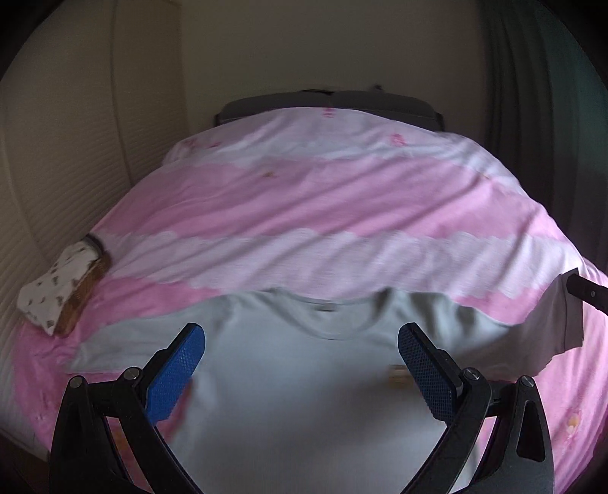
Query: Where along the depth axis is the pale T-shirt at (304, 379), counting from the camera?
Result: 23 centimeters
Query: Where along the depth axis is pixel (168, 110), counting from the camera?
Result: 150 centimeters
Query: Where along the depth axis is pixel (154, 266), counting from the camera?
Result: 39 centimeters
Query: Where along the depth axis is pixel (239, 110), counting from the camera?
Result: 157 centimeters
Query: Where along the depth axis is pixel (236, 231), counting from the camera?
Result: 43 centimeters
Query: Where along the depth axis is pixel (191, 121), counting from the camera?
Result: 182 centimeters
